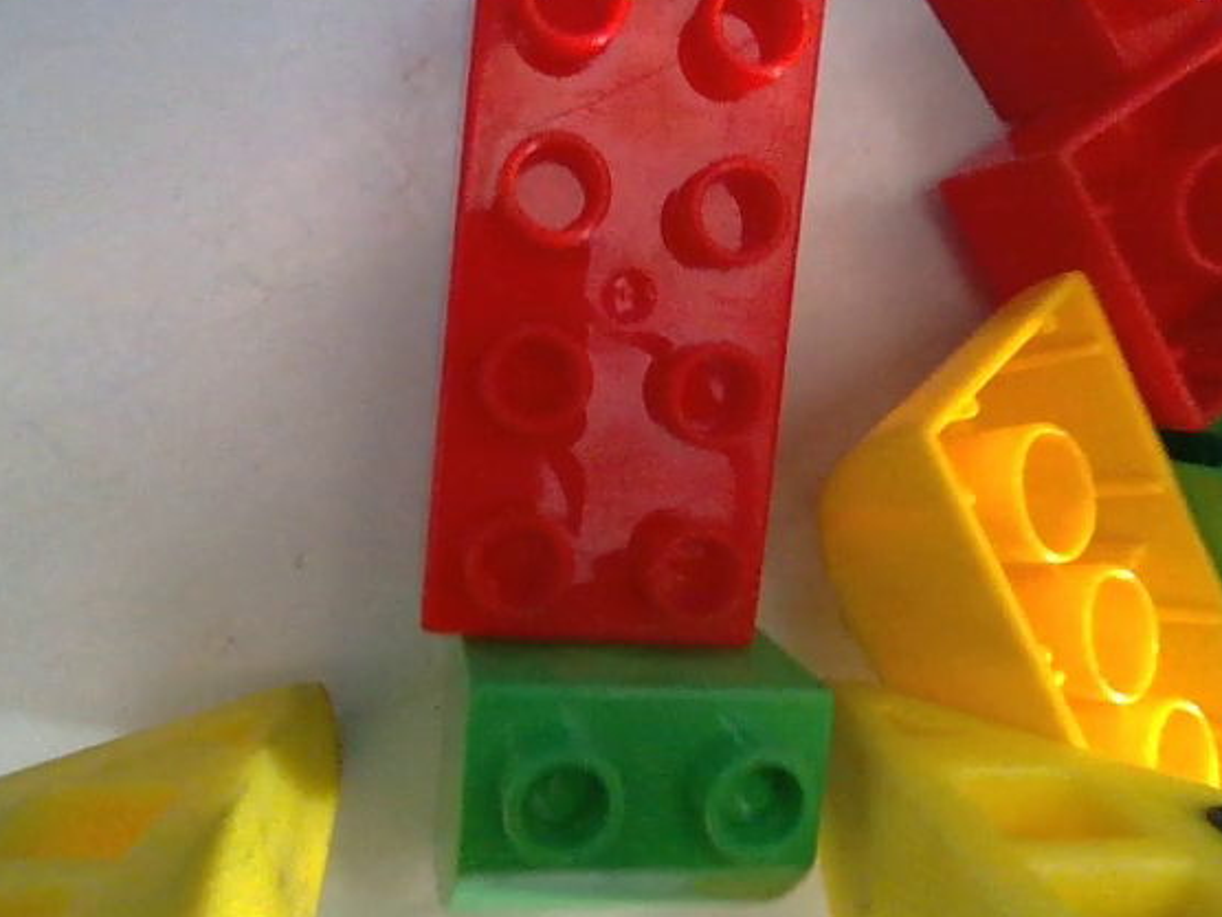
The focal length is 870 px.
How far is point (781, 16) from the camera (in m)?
0.076
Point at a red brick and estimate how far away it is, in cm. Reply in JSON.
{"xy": [620, 275], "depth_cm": 7.5}
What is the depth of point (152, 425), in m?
0.089
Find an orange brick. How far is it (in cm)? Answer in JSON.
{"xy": [1049, 517], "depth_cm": 8.3}
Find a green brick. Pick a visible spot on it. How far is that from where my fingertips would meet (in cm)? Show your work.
Where the fingertips would meet: pixel (569, 727), depth ≈ 9.4 cm
Green brick: pixel (636, 777), depth ≈ 7.0 cm
Forward = object depth - fingertip depth = 7.0 - 9.4 = -2.4 cm
Right of the fingertips ≈ 0.5 cm
Down from the fingertips ≈ -0.5 cm
Distance = √(forward² + right² + down²) = √((-2.4)² + 0.5² + (-0.5)²) = 2.5 cm
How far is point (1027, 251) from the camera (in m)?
0.090
